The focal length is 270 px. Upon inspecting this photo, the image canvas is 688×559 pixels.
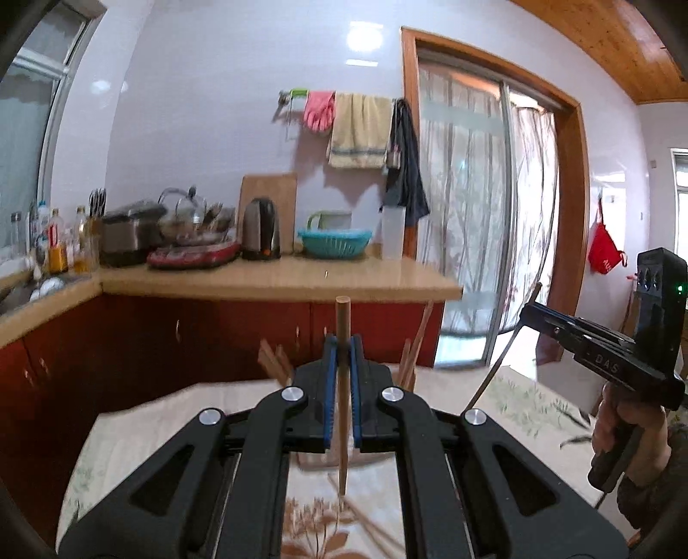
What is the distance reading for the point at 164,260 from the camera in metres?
0.704

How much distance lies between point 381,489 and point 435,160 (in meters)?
1.510

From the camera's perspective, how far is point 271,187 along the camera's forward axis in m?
1.084

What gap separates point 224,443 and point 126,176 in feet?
5.265

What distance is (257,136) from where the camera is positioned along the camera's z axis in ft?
3.453

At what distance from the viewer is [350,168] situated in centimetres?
112.5

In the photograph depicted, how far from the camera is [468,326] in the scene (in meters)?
1.553

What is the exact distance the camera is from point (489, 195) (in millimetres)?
1390

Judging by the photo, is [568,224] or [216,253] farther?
[568,224]

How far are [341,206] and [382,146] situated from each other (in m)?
0.331

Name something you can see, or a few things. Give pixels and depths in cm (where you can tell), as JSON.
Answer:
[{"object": "floral tablecloth", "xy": [128, 430]}, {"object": "wooden chopstick", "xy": [342, 386]}, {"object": "kettle", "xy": [259, 234], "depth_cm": 88.4}, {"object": "teal basket", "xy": [336, 243], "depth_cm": 92.8}]

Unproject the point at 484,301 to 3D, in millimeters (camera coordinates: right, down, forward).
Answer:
(895, 148, 1512)

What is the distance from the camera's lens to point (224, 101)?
3.240 feet

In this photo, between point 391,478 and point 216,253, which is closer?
point 391,478

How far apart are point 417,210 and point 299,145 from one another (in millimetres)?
603

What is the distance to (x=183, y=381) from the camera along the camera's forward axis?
69.0 centimetres

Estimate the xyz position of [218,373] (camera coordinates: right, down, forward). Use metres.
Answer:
(-0.372, 0.285, 0.692)

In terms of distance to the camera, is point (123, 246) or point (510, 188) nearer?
point (123, 246)
